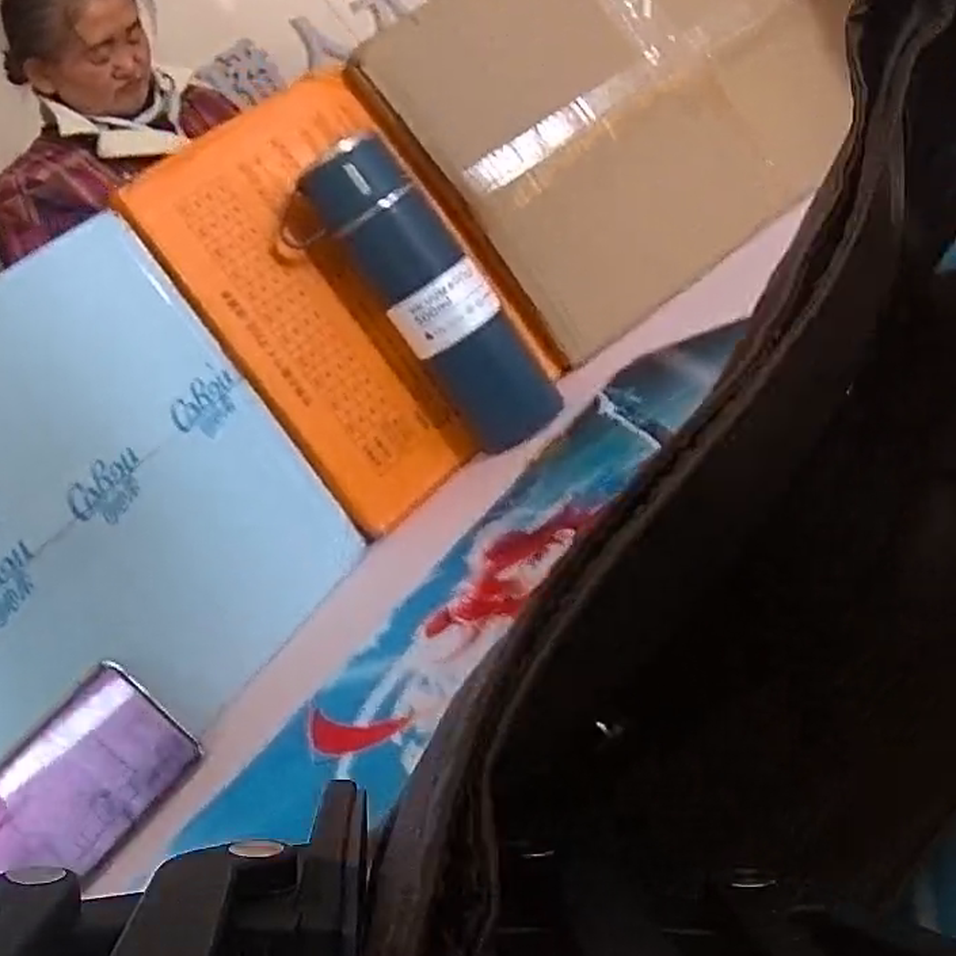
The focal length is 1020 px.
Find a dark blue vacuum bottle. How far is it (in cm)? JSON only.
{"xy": [448, 311], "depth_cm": 63.2}
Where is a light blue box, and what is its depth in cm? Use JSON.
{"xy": [56, 483], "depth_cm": 54.4}
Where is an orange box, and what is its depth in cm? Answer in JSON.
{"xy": [289, 311], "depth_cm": 65.6}
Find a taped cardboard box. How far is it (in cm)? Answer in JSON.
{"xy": [628, 96], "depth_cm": 69.4}
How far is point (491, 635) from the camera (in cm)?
43.2
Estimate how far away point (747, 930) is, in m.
0.080
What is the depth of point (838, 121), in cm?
73.3
